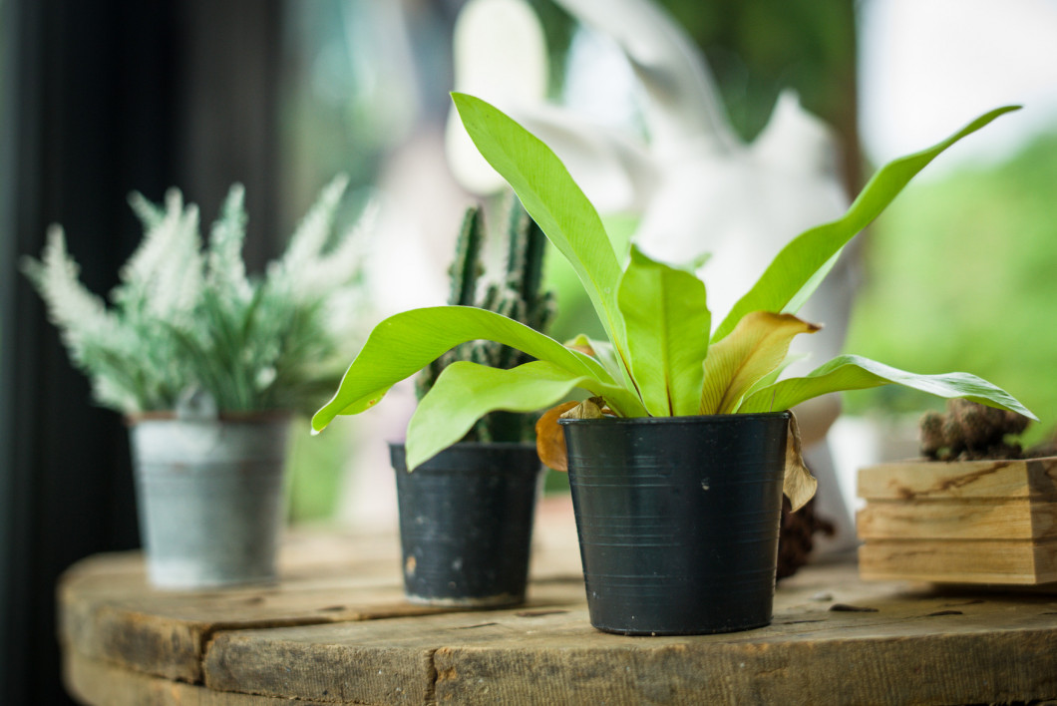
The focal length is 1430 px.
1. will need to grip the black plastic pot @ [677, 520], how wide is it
Approximately 3.8 inches
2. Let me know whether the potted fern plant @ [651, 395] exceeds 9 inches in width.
Yes
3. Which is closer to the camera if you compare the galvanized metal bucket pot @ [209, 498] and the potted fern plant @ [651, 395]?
The potted fern plant
